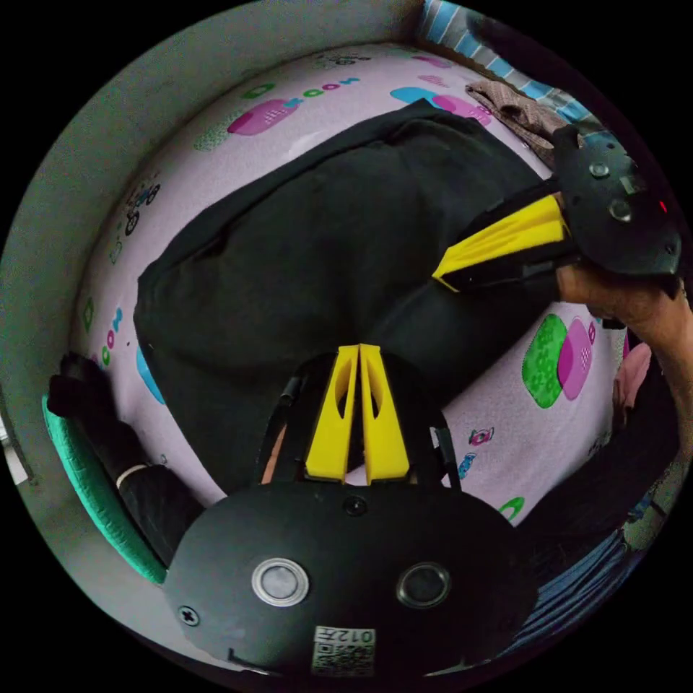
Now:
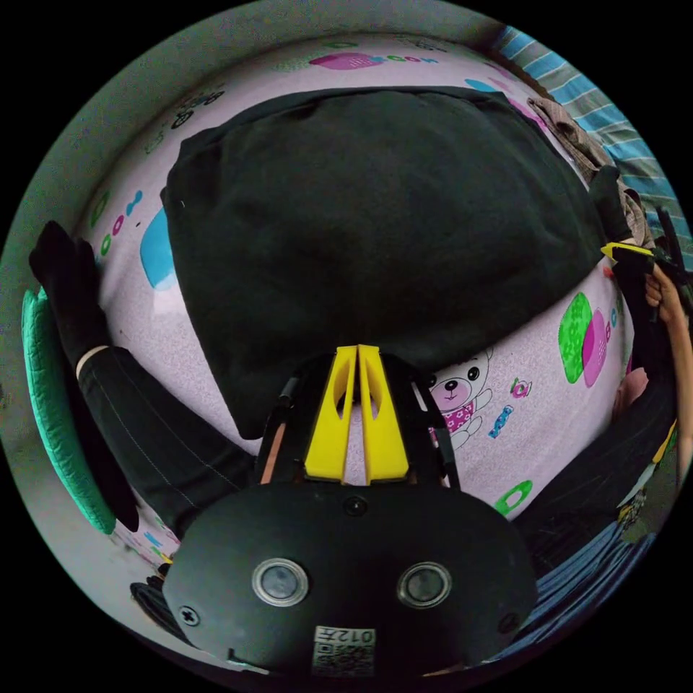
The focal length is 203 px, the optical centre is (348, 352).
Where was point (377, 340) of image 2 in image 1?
hidden
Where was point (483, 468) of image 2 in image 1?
hidden
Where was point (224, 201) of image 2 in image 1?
[187, 351]
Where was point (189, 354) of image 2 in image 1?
hidden
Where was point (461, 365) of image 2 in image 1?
hidden
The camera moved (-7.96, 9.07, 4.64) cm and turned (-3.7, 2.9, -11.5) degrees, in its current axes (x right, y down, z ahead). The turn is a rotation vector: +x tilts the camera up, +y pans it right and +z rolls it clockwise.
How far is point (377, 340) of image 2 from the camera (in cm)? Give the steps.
In image 1: hidden, so can't triangulate
Estimated depth ≈ 17.2 cm
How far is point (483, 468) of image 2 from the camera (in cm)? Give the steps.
In image 1: hidden, so can't triangulate
Estimated depth ≈ 23.0 cm
